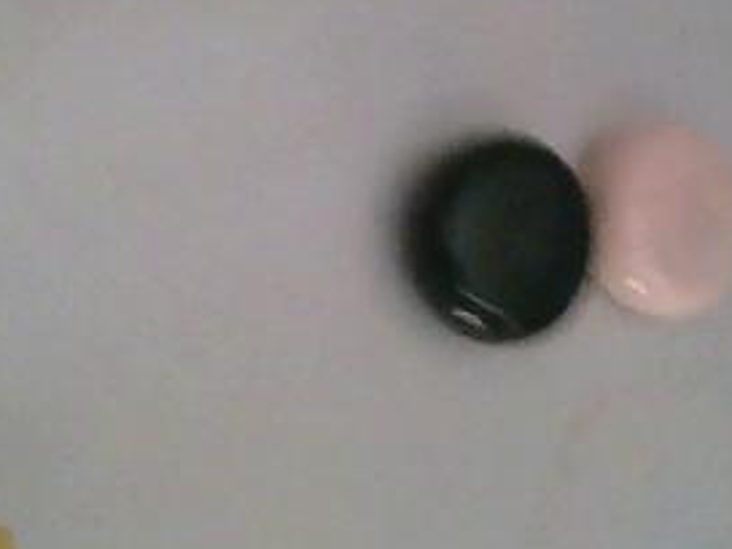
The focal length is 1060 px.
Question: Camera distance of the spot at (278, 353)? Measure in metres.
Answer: I'd say 0.23 metres.

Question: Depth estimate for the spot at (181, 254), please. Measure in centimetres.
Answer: I'd say 22 centimetres.

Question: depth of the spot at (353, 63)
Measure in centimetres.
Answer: The camera is 24 centimetres from the spot at (353, 63).

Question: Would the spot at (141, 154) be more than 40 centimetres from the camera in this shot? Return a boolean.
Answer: False

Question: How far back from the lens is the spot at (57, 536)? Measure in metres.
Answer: About 0.21 metres from the camera.

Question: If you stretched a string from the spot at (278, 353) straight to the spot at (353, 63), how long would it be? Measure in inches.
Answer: ~3 inches

